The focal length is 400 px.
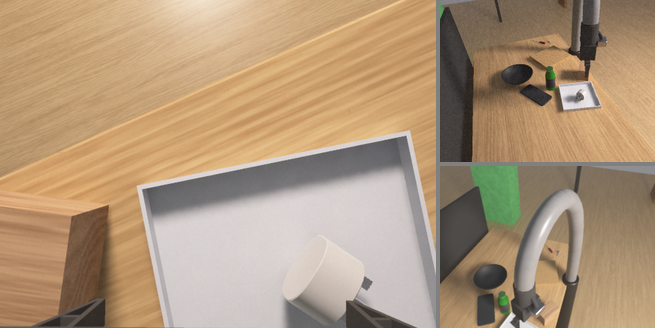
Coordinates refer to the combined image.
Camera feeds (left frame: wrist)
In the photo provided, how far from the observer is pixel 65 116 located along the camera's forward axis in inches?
39.08

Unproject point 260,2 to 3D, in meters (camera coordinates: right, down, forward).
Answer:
(0.104, -0.402, 0.989)

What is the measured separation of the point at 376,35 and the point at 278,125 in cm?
8.3

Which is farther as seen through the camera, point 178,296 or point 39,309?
point 178,296

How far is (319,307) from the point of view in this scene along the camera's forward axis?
0.202 meters

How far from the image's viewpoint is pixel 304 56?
24.9 centimetres

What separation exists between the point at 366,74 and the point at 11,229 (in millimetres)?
218

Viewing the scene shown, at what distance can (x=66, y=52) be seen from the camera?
0.995m

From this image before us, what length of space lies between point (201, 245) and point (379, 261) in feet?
0.362

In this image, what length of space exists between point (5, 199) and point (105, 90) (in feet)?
2.687

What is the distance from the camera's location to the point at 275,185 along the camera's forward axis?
24.6 cm

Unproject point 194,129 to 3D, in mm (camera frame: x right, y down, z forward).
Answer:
(-15, -22, 250)

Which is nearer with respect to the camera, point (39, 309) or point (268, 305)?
point (39, 309)

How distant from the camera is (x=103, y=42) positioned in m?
0.994

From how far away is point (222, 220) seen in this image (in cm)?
24.6

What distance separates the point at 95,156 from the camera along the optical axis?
0.251 meters

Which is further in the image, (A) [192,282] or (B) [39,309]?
(A) [192,282]
